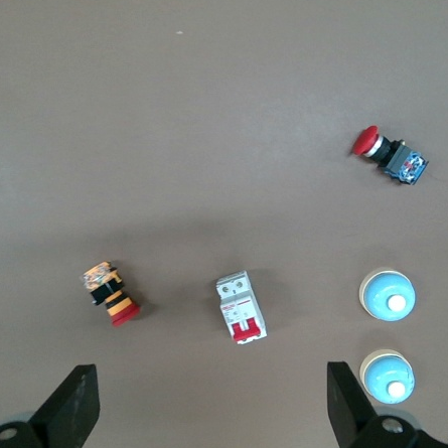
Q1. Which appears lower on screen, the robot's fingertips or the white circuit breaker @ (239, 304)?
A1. the robot's fingertips

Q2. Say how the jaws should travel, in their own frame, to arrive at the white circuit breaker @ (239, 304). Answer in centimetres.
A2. right: 1.5 centimeters, then down: 5.5 centimeters, then forward: 26.1 centimeters

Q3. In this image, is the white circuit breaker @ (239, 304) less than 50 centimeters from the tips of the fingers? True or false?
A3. true

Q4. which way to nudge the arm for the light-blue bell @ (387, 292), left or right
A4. right

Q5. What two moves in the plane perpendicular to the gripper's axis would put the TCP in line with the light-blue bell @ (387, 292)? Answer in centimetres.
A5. right: 18.9 centimeters, then down: 5.0 centimeters

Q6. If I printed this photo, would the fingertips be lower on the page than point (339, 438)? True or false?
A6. false

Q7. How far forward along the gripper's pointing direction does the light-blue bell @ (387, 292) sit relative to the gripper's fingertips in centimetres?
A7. 28.8 centimeters

